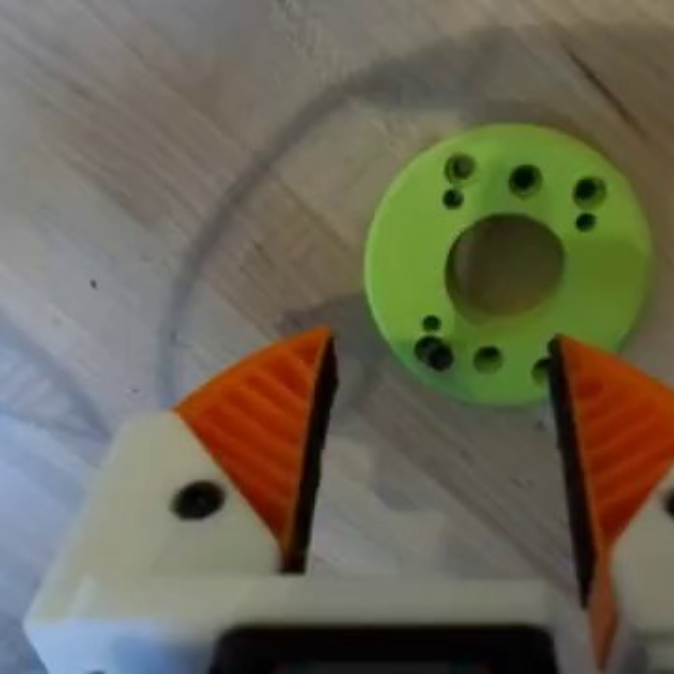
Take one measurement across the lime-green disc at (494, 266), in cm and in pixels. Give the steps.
Actual size ≈ 8.8 cm
Edges: (385, 338), (626, 180)
Apparent size = √((626 − 385)² + (338 − 180)²) = 288 px
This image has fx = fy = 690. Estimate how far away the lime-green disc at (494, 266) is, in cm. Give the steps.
Depth = focal length × actual size ÷ apparent size = 690 × 8.8 ÷ 288 = 21.1 cm
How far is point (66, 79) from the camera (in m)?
0.22
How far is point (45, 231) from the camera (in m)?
0.24
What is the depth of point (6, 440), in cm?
26.5
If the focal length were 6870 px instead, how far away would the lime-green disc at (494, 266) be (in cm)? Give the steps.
Depth = focal length × actual size ÷ apparent size = 6870 × 8.8 ÷ 288 = 209.9 cm
